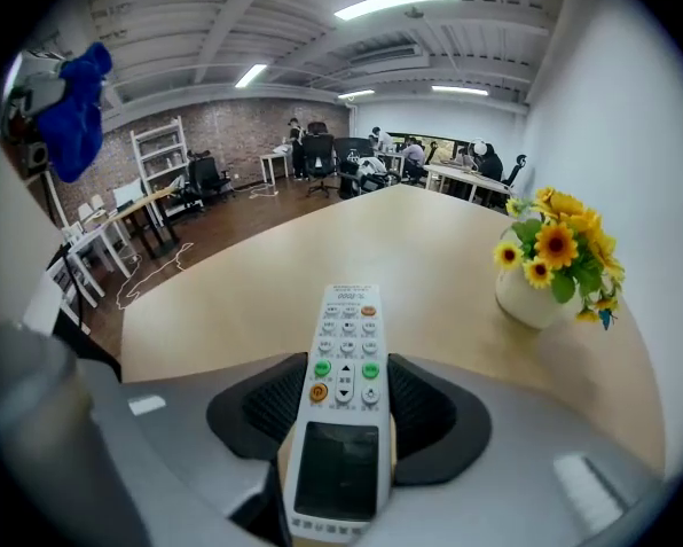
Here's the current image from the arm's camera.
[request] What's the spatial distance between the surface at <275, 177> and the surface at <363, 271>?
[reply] 5.196 m
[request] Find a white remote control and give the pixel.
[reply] <345, 379>
